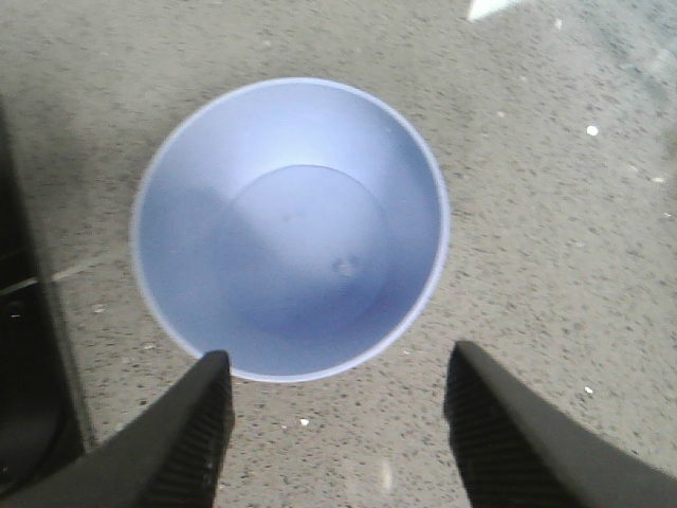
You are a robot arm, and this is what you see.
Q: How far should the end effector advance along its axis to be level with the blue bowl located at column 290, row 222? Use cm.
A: 20.5
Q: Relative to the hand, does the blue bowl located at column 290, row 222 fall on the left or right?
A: left
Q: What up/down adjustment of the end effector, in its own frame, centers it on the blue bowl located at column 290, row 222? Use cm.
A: 2.9 down
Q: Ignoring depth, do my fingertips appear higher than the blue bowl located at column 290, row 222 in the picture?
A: no
